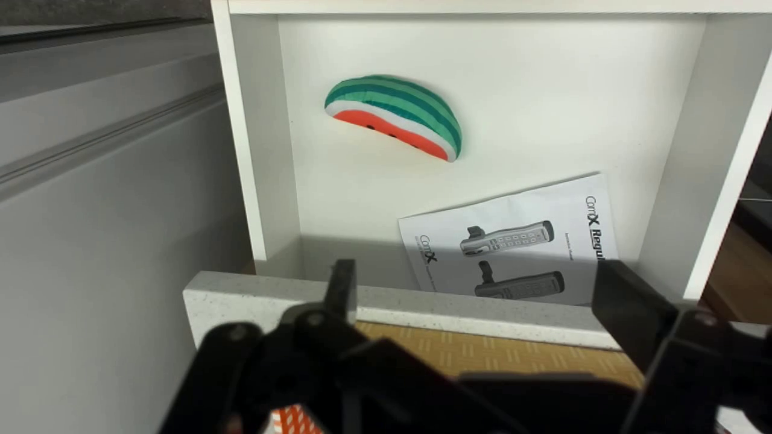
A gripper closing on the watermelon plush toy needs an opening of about 5 cm.
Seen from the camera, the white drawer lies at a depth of 40 cm.
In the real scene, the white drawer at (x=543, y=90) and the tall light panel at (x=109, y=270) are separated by 42 cm, point to point.
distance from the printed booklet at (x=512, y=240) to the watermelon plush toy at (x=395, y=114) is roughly 18 cm
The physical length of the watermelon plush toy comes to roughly 13 cm.
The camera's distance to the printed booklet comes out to 47 cm.
